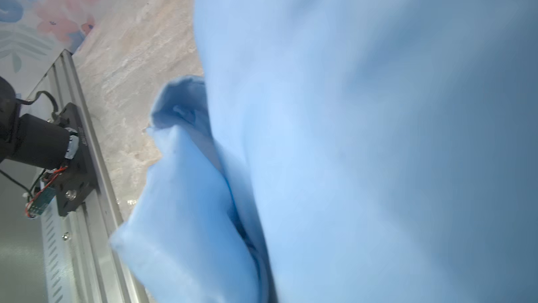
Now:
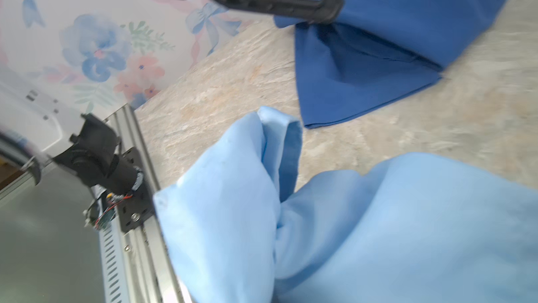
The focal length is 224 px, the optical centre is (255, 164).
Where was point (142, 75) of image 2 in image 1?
[70, 3]
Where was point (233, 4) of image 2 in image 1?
moved
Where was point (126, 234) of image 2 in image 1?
[65, 218]
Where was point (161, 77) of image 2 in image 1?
[98, 2]
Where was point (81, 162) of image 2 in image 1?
out of view
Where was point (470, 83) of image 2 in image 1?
out of view
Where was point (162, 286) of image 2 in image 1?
[106, 285]
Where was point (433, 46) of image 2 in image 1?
out of view
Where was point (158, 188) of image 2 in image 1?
[98, 153]
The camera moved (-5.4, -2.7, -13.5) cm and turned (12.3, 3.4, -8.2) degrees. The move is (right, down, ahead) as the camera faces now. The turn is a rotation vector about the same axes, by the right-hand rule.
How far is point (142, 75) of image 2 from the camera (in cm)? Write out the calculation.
In image 1: (70, 3)
Lens distortion: small, but non-square pixels can throw off triangulation
Depth by eye: about 64.9 cm
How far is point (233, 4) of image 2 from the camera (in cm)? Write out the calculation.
In image 1: it moved, so can't triangulate
Depth by eye: about 15.1 cm
